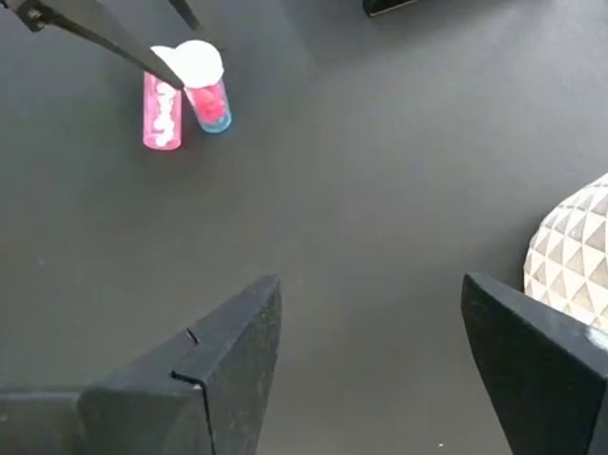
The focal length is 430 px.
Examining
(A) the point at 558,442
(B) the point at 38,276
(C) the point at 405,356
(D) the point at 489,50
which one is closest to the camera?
(A) the point at 558,442

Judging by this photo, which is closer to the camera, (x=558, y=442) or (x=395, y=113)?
(x=558, y=442)

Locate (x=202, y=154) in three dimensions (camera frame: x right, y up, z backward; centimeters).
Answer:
(-6.6, 4.9, -29.0)

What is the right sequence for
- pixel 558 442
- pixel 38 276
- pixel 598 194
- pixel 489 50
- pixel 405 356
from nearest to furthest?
pixel 558 442 → pixel 598 194 → pixel 405 356 → pixel 38 276 → pixel 489 50

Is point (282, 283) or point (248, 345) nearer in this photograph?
point (248, 345)

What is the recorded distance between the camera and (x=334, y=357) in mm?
253

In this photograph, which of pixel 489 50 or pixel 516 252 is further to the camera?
pixel 489 50

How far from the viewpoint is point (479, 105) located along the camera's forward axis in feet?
0.96

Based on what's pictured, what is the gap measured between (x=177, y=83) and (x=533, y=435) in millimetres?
227

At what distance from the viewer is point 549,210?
27.1 cm

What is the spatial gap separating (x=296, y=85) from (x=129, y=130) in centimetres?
11.6

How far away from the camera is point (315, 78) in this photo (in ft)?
0.99

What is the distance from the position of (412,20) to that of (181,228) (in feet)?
0.74

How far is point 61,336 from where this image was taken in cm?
26.3

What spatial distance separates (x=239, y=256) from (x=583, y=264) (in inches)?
7.47

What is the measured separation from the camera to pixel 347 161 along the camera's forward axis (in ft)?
0.94

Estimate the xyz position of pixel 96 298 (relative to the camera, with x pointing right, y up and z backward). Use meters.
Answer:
(-0.124, -0.043, -0.268)

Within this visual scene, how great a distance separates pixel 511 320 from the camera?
0.08 m

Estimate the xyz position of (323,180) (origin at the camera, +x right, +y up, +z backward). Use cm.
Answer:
(1.4, 3.1, -28.2)

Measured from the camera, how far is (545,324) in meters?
0.07

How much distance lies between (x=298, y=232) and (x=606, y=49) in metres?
0.27

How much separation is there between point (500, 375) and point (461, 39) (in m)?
0.29

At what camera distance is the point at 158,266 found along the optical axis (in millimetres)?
271
